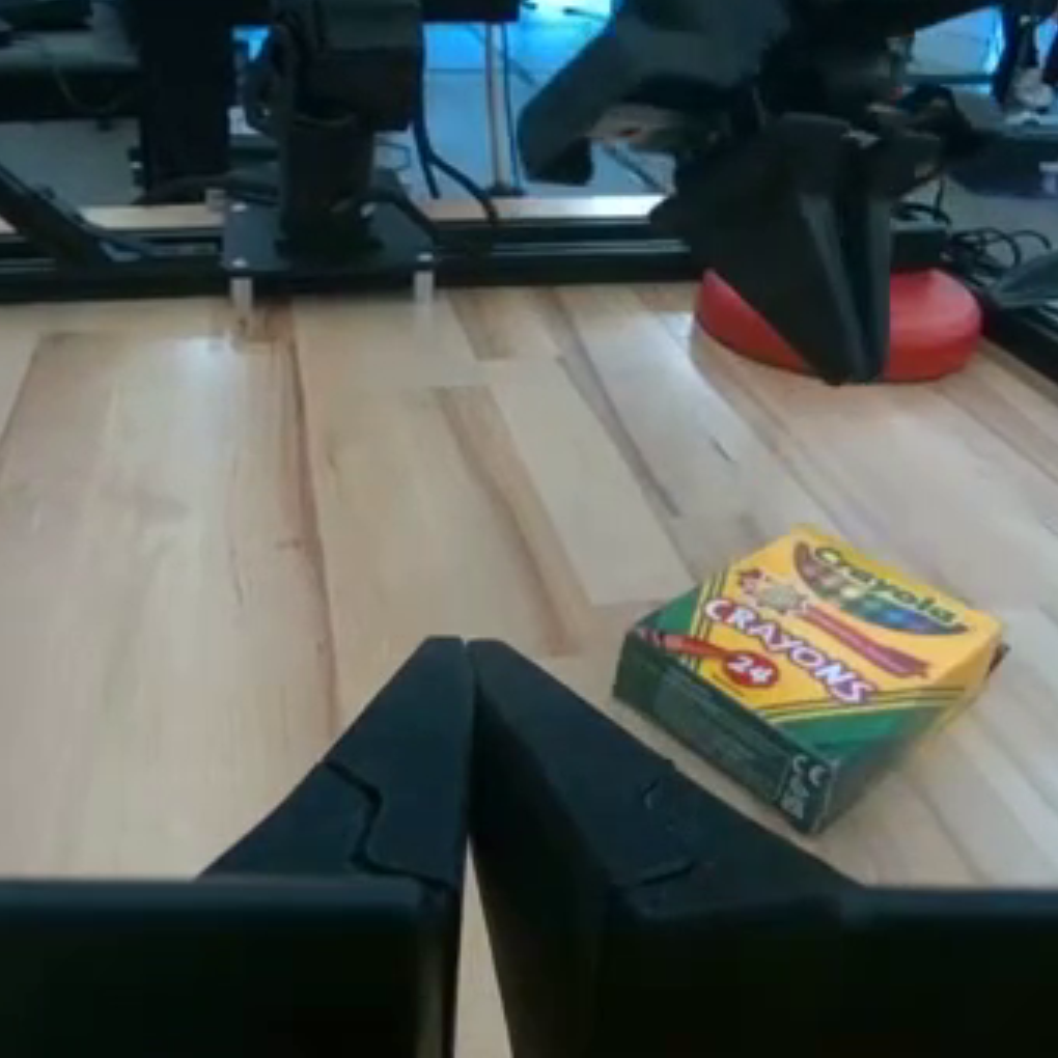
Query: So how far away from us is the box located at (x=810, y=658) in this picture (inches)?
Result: The depth is 11.7 inches.
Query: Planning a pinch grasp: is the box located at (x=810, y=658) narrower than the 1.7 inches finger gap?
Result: no
